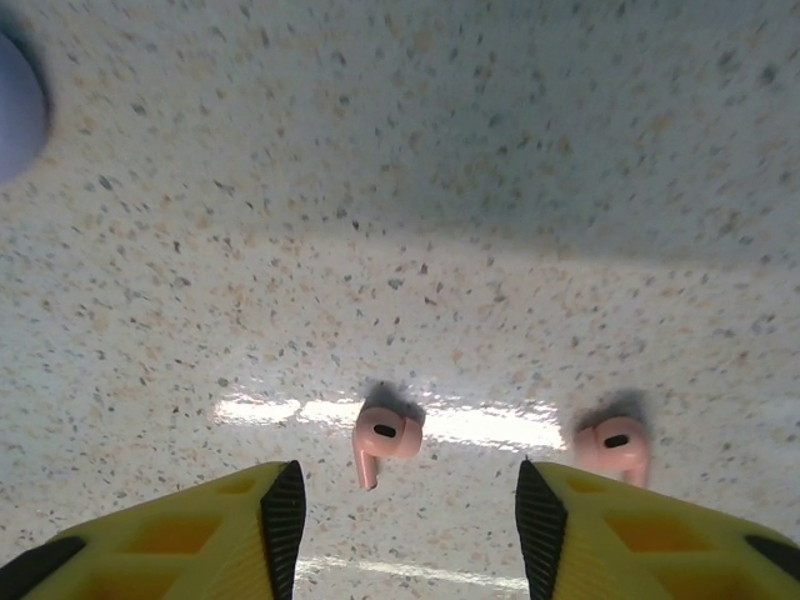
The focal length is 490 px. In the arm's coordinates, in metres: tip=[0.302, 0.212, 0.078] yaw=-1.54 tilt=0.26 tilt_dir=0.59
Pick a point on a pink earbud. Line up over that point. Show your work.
Pink earbud: pixel (384, 434)
Going straight down, the gripper lands at: (436, 366)
Offset right in the picture ≈ -0.015 m
Offset up in the picture ≈ -0.019 m
Picture right, in the arm's axes = (cos(yaw), sin(yaw)) = (cos(-1.54), sin(-1.54)) = (0.031, -1.000)
Picture up, in the arm's axes = (-sin(yaw), cos(yaw)) = (1.000, 0.031)
Move = offset right × picture right + offset up × picture up = -0.015 × (0.031, -1.000) + (-0.019) × (1.000, 0.031) = (-0.019, 0.014) m
Goal = tip + move = (0.302, 0.212) + (-0.019, 0.014) = (0.283, 0.226) m
Distance to move = √((-0.019)² + 0.014²) = 0.024 m
Lined up already (within 0.02 m)? 0.024 ≥ 0.02, so no
